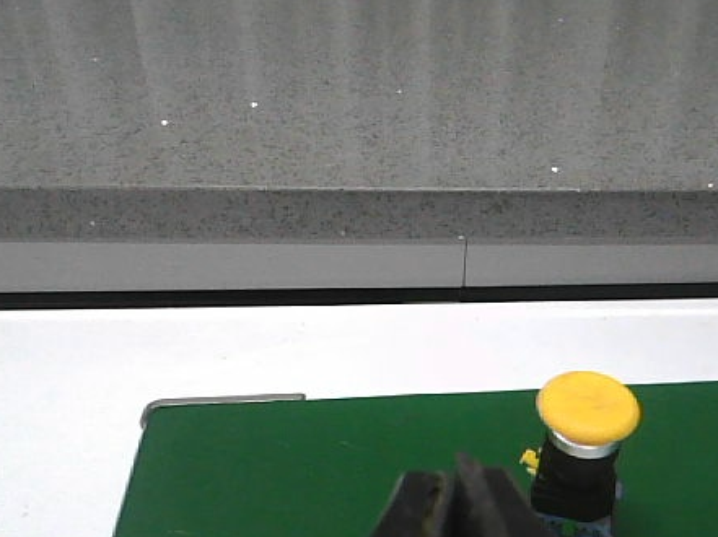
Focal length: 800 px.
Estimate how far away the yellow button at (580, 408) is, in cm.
29.3
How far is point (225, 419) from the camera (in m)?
0.392
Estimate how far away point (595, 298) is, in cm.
62.1
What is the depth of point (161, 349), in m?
0.548
